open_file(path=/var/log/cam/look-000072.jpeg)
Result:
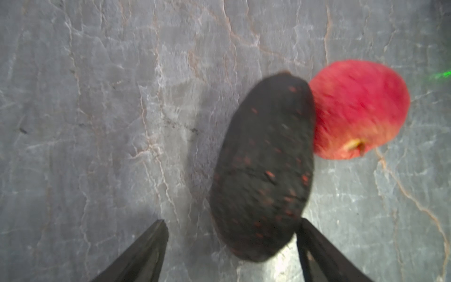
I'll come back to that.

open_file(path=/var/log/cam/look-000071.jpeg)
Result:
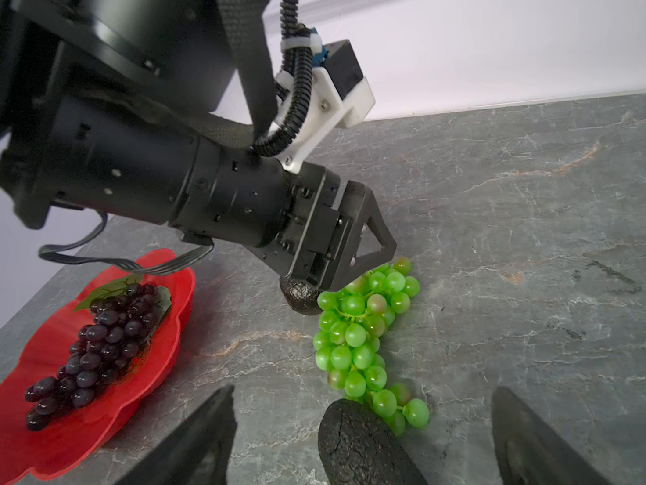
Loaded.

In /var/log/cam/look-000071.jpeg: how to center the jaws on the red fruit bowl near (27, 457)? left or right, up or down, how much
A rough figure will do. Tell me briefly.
Shift 328 mm left and 227 mm down.
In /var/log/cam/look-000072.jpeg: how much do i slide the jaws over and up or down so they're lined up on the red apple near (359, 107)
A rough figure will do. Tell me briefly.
Slide 71 mm right and 64 mm up.
